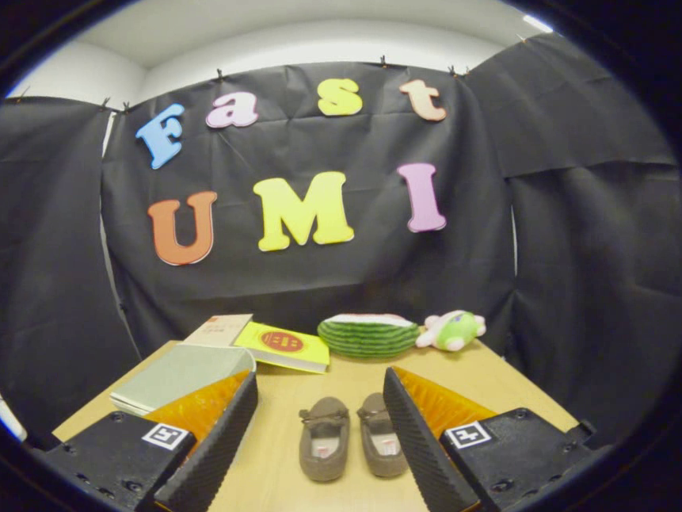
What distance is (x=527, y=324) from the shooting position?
0.811 m

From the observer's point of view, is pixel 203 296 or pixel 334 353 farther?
pixel 203 296

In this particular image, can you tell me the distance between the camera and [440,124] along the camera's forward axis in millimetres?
879

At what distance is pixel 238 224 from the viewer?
940 mm

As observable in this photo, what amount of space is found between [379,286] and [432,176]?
0.529 metres

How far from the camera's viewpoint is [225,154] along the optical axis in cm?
92.8

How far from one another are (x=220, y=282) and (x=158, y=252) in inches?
14.35

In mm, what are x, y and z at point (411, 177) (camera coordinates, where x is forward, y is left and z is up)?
(900, -270, 339)

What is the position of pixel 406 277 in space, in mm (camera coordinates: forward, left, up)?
(956, -253, -90)

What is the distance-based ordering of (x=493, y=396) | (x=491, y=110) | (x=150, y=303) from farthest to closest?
(x=150, y=303)
(x=491, y=110)
(x=493, y=396)

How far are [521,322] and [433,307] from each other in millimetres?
429

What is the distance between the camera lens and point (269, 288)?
0.942m

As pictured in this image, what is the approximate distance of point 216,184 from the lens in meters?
0.934

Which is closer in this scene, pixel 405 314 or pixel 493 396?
pixel 493 396

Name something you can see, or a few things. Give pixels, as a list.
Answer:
- box (178, 376)

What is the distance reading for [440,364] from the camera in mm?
649

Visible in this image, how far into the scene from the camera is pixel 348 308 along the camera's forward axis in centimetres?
95.4

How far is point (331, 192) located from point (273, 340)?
0.636m
